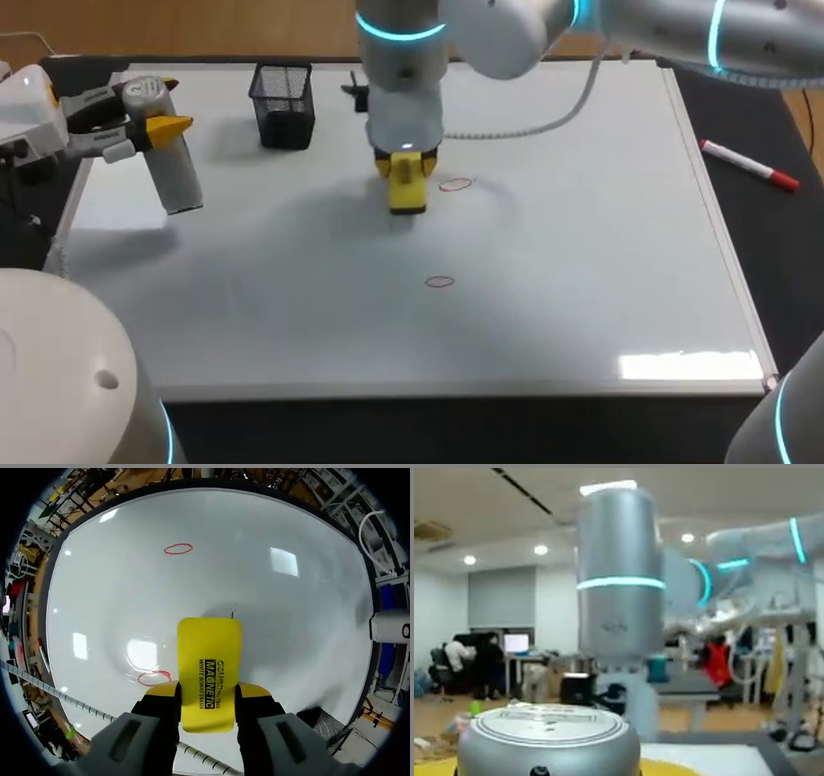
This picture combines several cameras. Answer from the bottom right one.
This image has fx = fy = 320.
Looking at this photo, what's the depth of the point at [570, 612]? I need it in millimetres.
5271 mm.
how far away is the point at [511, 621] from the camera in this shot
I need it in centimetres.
533.5 cm.
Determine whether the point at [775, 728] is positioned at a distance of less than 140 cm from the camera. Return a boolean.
False
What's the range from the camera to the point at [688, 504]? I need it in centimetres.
368.5 cm.
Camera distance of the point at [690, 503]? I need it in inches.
144.0 in.
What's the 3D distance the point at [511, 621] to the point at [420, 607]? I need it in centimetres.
166.3 cm.
